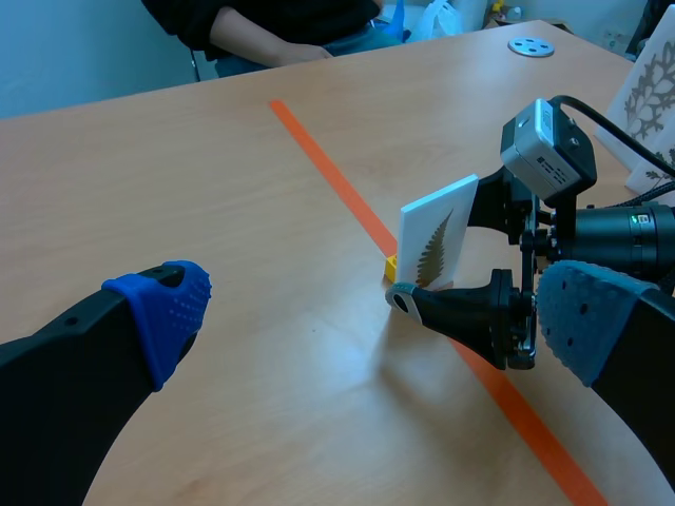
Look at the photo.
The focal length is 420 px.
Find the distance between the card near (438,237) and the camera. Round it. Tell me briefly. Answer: It's roughly 11 inches from the lens.
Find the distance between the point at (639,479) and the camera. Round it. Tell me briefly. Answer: It's roughly 10 inches from the lens.
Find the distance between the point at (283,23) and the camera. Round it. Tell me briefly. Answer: It's roughly 32 inches from the lens.
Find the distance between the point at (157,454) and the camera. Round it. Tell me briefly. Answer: It's roughly 10 inches from the lens.
